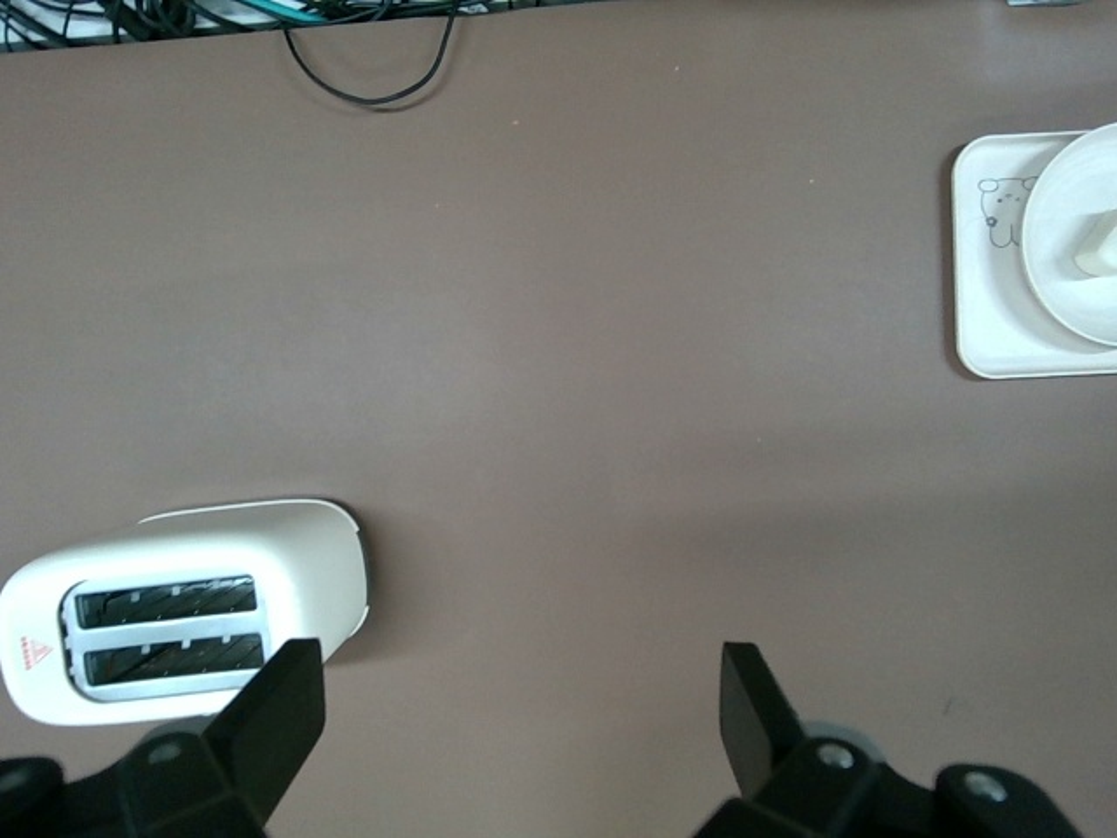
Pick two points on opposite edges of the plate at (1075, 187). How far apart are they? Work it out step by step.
Real size ≈ 16.0 cm
Opposite edges: (1069, 145), (1069, 327)
Apparent size = 327 − 145 = 182 px
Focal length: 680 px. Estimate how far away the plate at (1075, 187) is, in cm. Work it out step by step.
Depth = focal length × real size ÷ apparent size = 680 × 16.0 ÷ 182 = 59.8 cm
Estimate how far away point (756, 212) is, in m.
0.622
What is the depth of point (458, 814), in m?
0.645
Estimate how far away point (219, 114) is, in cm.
61.7
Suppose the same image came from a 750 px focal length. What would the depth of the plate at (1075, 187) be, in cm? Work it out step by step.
Depth = focal length × real size ÷ apparent size = 750 × 16.0 ÷ 182 = 65.9 cm
